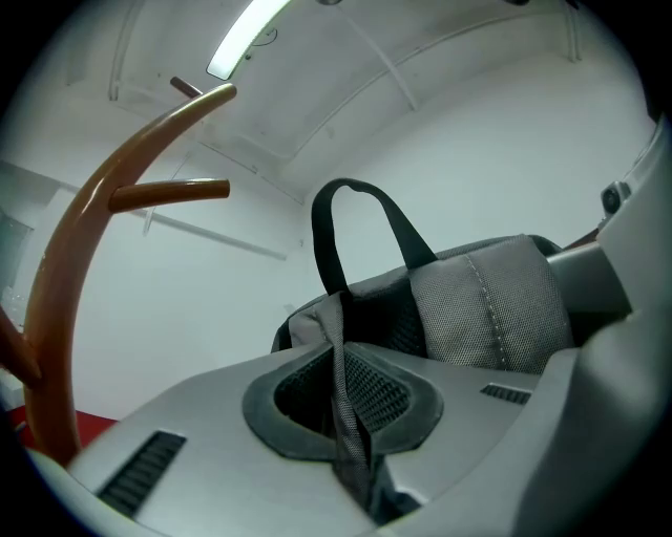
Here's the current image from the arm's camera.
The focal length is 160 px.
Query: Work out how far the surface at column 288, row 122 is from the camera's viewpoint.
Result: 1296 mm
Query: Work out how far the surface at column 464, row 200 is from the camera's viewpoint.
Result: 760 mm
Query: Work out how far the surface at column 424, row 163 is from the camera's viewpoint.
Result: 978 mm
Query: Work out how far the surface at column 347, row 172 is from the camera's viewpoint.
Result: 1567 mm
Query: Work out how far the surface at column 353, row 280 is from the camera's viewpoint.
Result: 1221 mm
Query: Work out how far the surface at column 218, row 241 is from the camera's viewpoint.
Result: 1148 mm
